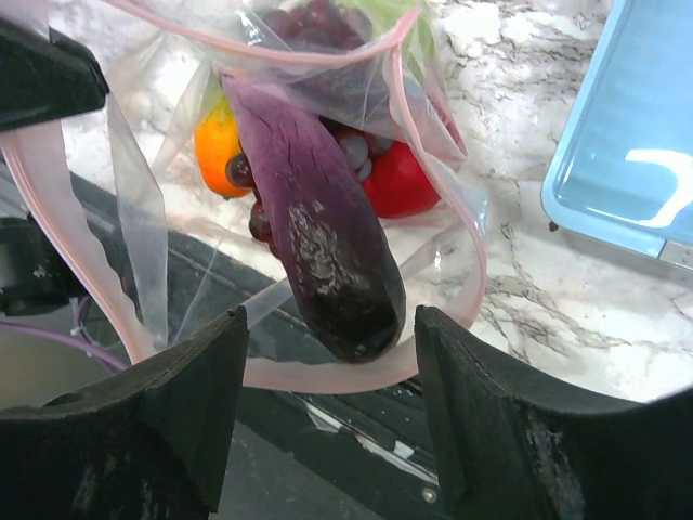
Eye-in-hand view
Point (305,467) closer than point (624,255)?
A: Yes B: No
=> B
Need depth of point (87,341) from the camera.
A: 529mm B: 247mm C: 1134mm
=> A
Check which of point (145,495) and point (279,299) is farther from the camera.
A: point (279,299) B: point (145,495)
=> A
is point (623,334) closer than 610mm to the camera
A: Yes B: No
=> A
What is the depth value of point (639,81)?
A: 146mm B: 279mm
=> B
